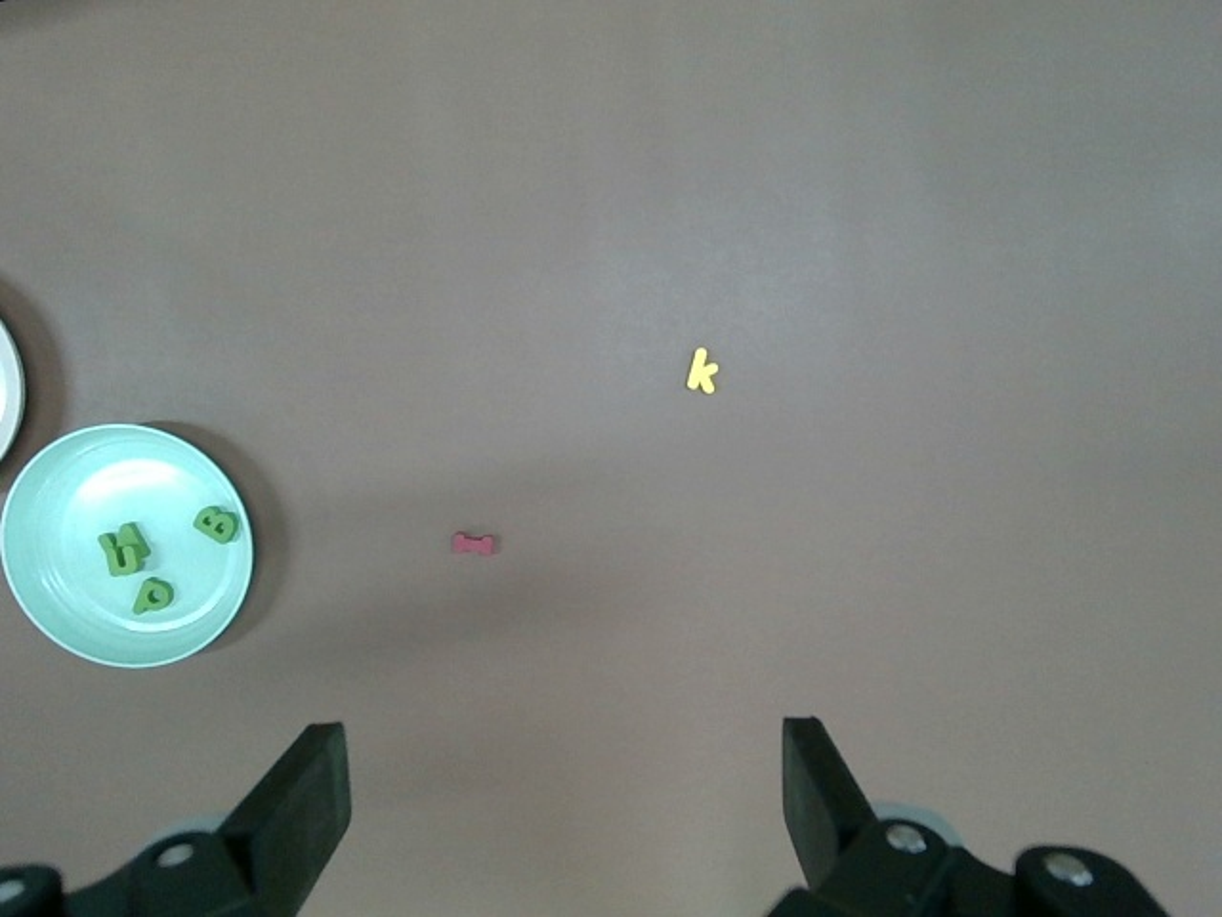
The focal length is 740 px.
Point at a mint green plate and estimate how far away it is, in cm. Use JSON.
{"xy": [100, 478], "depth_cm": 60.0}
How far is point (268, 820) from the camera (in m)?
0.115
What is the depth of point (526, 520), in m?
0.615
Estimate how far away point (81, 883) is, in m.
0.647
